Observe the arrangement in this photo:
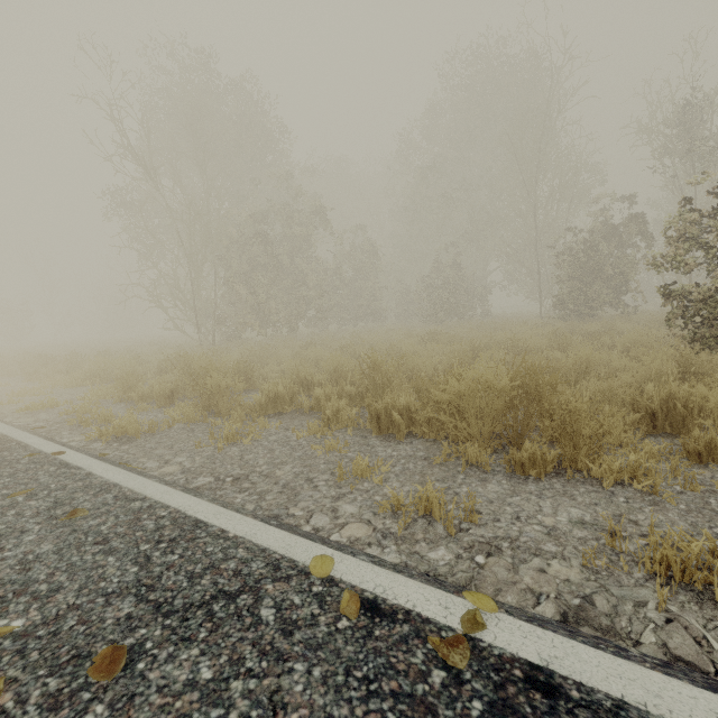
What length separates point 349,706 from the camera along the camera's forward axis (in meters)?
1.02

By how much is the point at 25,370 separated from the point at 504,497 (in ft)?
42.9

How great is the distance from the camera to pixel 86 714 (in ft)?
3.35

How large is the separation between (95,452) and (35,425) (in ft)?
7.40

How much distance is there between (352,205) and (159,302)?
28002 mm

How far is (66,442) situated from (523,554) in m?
4.77

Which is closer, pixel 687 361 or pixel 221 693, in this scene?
pixel 221 693

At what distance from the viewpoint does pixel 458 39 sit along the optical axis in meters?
19.6

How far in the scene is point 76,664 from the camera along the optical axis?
118 cm

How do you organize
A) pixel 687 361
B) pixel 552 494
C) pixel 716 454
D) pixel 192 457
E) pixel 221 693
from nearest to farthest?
pixel 221 693 → pixel 552 494 → pixel 716 454 → pixel 192 457 → pixel 687 361

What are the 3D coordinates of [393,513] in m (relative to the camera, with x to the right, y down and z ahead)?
(0.22, 0.99, 2.31)

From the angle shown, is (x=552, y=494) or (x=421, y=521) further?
(x=552, y=494)

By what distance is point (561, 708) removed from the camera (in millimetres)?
994

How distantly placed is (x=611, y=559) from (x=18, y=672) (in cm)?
243

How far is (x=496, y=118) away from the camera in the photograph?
71.8 ft

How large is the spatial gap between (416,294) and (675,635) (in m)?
19.3

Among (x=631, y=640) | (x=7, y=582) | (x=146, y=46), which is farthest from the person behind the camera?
(x=146, y=46)

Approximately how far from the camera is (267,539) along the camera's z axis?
1.87 metres

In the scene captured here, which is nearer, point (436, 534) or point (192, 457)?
point (436, 534)

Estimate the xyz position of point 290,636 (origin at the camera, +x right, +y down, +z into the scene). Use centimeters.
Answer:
(-24, 97, 126)

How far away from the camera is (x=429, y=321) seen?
19.5m

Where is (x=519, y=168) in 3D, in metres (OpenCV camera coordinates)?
(7.72, -9.12, 17.22)
